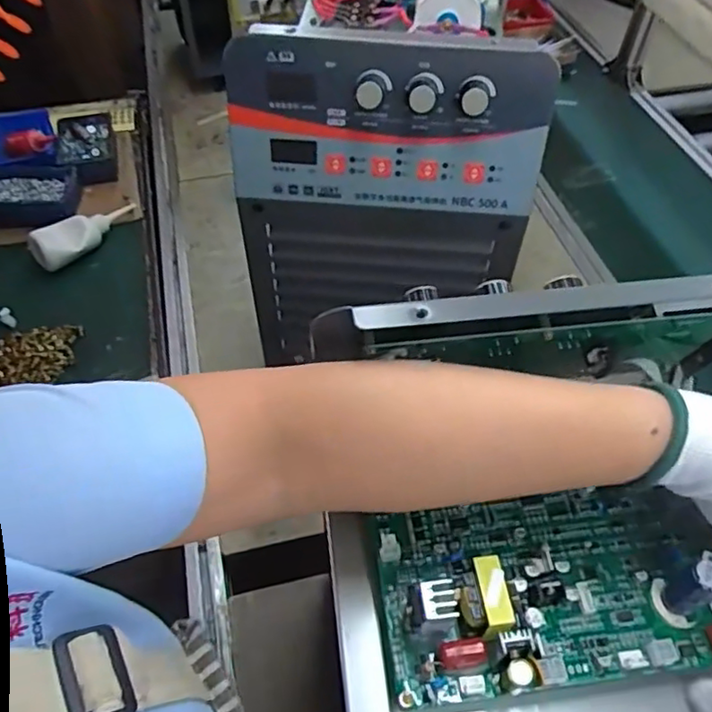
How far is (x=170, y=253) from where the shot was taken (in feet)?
3.40

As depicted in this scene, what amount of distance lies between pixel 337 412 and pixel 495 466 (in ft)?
0.26

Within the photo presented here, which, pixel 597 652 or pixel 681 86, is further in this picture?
pixel 681 86

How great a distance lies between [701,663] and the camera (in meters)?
0.31

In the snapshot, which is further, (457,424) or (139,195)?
(139,195)

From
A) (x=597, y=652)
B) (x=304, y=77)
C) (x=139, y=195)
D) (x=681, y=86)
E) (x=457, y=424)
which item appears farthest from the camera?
(x=681, y=86)

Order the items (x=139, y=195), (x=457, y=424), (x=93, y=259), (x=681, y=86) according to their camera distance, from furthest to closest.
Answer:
1. (x=681, y=86)
2. (x=139, y=195)
3. (x=93, y=259)
4. (x=457, y=424)

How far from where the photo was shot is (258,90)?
1.623 feet

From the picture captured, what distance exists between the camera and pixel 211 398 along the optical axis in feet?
0.91

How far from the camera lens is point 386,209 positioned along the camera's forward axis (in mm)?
546

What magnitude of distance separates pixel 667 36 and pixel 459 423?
1.46 metres

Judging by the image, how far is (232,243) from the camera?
1.02 m

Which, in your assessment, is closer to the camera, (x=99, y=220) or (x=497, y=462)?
(x=497, y=462)

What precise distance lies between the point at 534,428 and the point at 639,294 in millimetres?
90

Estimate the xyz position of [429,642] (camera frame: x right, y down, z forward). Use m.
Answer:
(0.038, 0.147, 0.317)

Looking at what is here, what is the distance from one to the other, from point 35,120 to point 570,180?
1038 mm

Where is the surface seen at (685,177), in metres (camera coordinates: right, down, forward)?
(0.685, -0.372, 1.283)

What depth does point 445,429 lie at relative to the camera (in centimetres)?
28.1

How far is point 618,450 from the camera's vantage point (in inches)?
10.88

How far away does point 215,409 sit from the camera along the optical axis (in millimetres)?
275

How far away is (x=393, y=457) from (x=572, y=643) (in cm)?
14.2

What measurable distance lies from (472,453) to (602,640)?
13.0cm

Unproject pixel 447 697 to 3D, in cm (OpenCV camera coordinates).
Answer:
(4.5, 16.8, 30.3)
